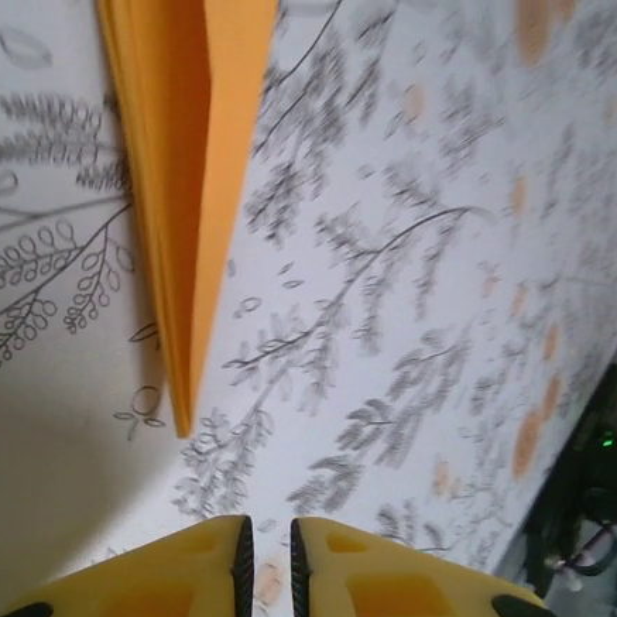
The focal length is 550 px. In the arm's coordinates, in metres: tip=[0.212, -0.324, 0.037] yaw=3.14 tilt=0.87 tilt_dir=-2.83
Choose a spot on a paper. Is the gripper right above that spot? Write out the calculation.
Paper: at (187, 60)
Spot straight below the gripper: (178, 495)
Offset right in the picture: about 0.000 m
Offset up in the picture: about 0.079 m
Picture right, in the arm's axes = (cos(yaw), sin(yaw)) = (cos(3.14), sin(3.14)) = (-1.000, 0.002)
Picture up, in the arm's axes = (-sin(yaw), cos(yaw)) = (-0.002, -1.000)
Move = offset right * picture right + offset up * picture up = 0.000 * (-1.000, 0.002) + 0.079 * (-0.002, -1.000) = (0.000, -0.079) m
New position = tip + move = (0.212, -0.324) + (0.000, -0.079) = (0.212, -0.403) m
Distance to move = sqrt(0.000^2 + (-0.079)^2) = 0.079 m
Lined up (within 0.02 m)? 0.079 >= 0.02, so no
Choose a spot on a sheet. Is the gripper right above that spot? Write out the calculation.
Sheet: at (441, 267)
Spot straight below the gripper: (178, 495)
Offset right in the picture: about 0.111 m
Offset up in the picture: about 0.037 m
Picture right, in the arm's axes = (cos(yaw), sin(yaw)) = (cos(3.14), sin(3.14)) = (-1.000, 0.002)
Picture up, in the arm's axes = (-sin(yaw), cos(yaw)) = (-0.002, -1.000)
Move = offset right * picture right + offset up * picture up = 0.111 * (-1.000, 0.002) + 0.037 * (-0.002, -1.000) = (-0.111, -0.037) m
New position = tip + move = (0.212, -0.324) + (-0.111, -0.037) = (0.101, -0.361) m
Distance to move = sqrt((-0.111)^2 + (-0.037)^2) = 0.117 m
Lined up (within 0.02 m)? 0.117 >= 0.02, so no
